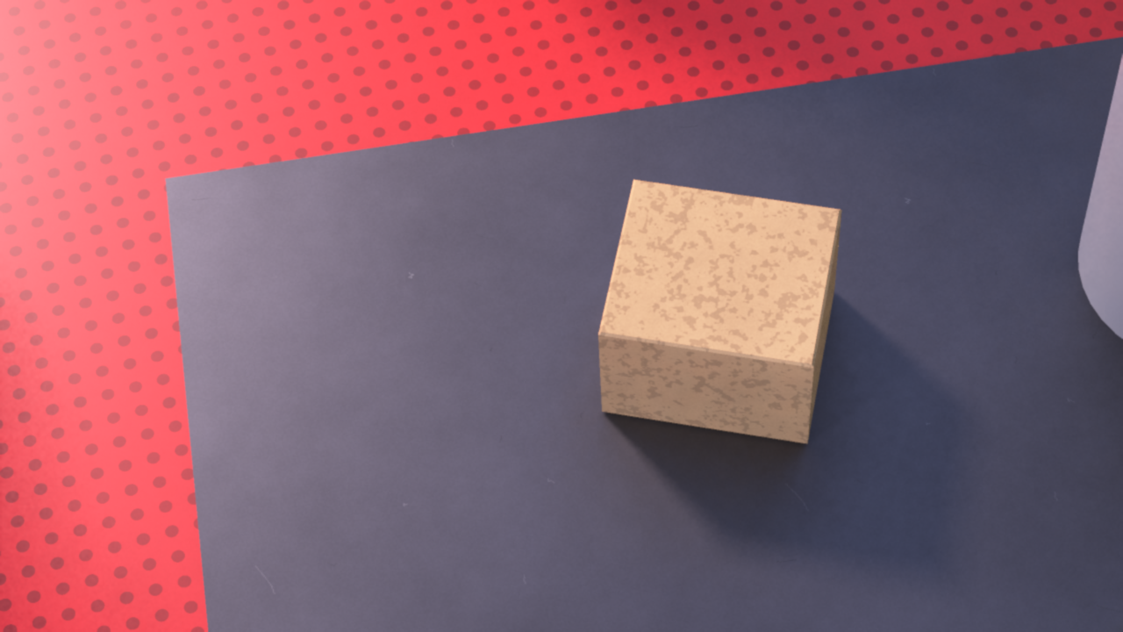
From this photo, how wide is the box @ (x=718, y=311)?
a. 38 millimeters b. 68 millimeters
b.

